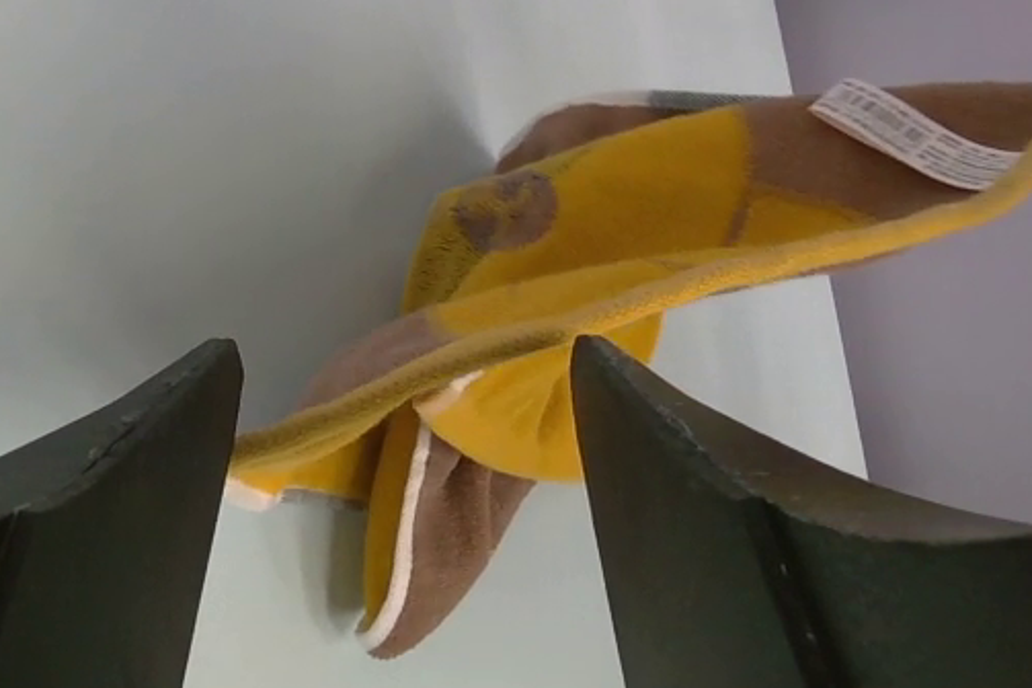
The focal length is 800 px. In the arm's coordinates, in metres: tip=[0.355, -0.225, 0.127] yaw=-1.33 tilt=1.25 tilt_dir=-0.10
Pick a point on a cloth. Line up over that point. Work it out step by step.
Cloth: pixel (620, 216)
Going straight down, the gripper lands at: (114, 390)
Offset right in the picture: about 0.110 m
Offset up in the picture: about 0.052 m
Picture right, in the arm's axes = (cos(yaw), sin(yaw)) = (cos(-1.33), sin(-1.33)) = (0.238, -0.971)
Picture up, in the arm's axes = (-sin(yaw), cos(yaw)) = (0.971, 0.238)
Move = offset right * picture right + offset up * picture up = 0.110 * (0.238, -0.971) + 0.052 * (0.971, 0.238) = (0.077, -0.094) m
Goal = tip + move = (0.355, -0.225) + (0.077, -0.094) = (0.432, -0.319) m
Distance to move = sqrt(0.077^2 + (-0.094)^2) = 0.122 m
Lined up already (within 0.02 m)? 0.122 >= 0.02, so no
